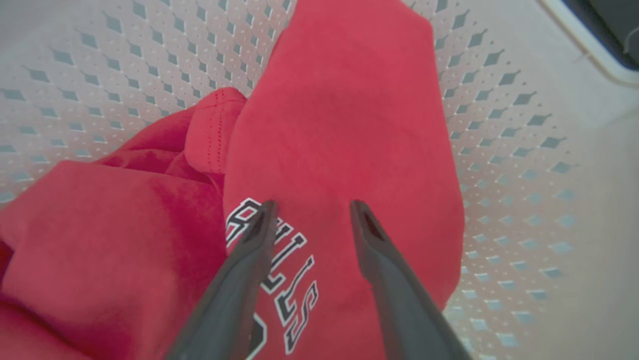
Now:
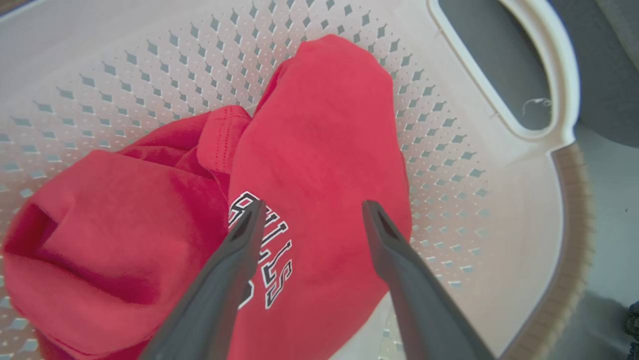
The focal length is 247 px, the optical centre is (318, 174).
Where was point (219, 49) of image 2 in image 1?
[202, 19]
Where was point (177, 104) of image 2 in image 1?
[163, 97]
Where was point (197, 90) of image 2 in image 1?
[184, 77]
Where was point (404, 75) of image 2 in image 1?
[441, 23]
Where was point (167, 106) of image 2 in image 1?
[151, 100]
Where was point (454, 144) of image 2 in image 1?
[516, 107]
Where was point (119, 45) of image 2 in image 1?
[67, 22]
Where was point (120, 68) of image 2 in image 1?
[76, 55]
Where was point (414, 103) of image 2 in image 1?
[456, 60]
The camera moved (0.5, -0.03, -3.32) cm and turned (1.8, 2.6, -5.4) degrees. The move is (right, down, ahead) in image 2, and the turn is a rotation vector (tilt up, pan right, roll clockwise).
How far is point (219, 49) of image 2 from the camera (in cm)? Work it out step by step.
Same point in image 1: (202, 19)
Lens distortion: small
Corrected for the turn = (202, 19) rotated by (-1.8, -2.6, 5.4) degrees = (205, 16)
Shift in y = 16 − 49 = -33 px
Pixels from centre = 16 − 174 = -158 px
Depth = (focal length × move down − pixels from centre × move ahead) ÷ shift = (247 × (-0.03) − (-158) × (-3.32)) ÷ (-33) = (-7.41 − 524.56) ÷ (-33) = -531.97 ÷ (-33) = 16.1 cm
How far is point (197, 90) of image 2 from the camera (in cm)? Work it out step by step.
Same point in image 1: (184, 77)
Lens distortion: small
Corrected for the turn = (184, 77) rotated by (-1.8, -2.6, 5.4) degrees = (181, 71)
Shift in y = 71 − 90 = -19 px
Pixels from centre = 71 − 174 = -103 px
Depth = (focal length × move down − pixels from centre × move ahead) ÷ shift = (247 × (-0.03) − (-103) × (-3.32)) ÷ (-19) = (-7.41 − 341.96) ÷ (-19) = -349.37 ÷ (-19) = 18.4 cm
